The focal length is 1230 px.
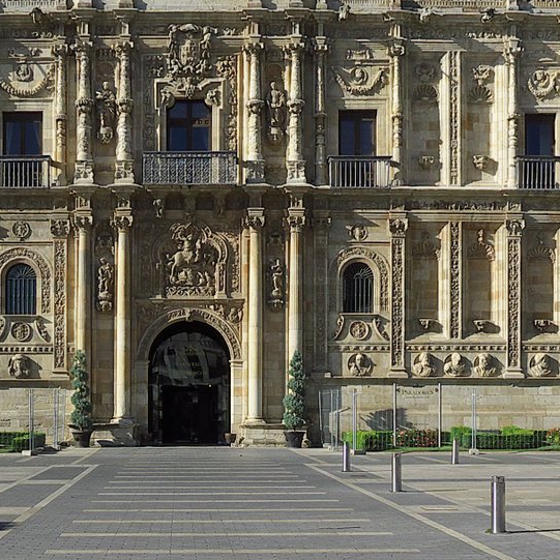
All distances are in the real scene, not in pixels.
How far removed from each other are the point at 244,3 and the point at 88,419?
55.6 ft

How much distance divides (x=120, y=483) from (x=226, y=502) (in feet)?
17.3

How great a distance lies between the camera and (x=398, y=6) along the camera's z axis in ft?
157

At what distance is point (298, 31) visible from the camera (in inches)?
1849

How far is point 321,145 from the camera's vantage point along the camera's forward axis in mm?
47464

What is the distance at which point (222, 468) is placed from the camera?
35.3 m

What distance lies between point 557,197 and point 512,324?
5.28 metres

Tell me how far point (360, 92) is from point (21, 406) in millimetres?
17887

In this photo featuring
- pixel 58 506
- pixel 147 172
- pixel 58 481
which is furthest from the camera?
pixel 147 172

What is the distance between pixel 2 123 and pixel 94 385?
11.0 m

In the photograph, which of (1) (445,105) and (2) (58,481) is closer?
(2) (58,481)

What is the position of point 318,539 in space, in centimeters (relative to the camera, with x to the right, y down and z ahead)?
(59, 406, 1952)

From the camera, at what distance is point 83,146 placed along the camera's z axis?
1833 inches

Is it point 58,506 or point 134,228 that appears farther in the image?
point 134,228

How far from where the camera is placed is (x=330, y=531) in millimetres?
20479

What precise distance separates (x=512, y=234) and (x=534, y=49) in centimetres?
743

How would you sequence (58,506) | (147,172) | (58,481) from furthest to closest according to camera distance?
(147,172)
(58,481)
(58,506)

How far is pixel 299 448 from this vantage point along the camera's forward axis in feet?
147

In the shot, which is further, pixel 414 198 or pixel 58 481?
pixel 414 198

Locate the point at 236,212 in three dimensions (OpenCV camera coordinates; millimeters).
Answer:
(-1676, -2591, 47061)

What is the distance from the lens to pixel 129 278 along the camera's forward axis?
46441mm

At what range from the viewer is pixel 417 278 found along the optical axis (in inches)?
1908

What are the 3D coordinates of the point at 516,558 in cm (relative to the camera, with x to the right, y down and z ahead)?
(327, 387, 1759)
